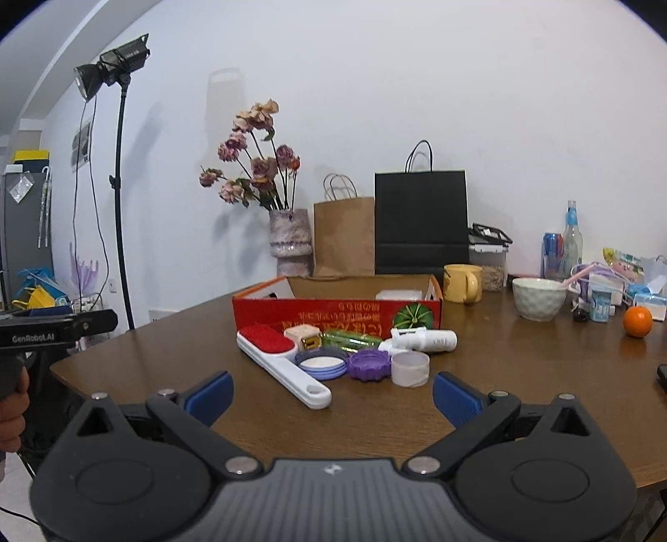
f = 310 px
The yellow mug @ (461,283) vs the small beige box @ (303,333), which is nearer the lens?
That's the small beige box.
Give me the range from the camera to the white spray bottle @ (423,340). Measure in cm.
37.8 centimeters, roughly.
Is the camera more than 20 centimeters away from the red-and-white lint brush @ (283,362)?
Yes
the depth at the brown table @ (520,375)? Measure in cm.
Maybe 32.0 centimeters.
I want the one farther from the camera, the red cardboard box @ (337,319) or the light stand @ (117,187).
It's the light stand.
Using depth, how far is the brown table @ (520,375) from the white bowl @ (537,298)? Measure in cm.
Around 22.8 centimeters.
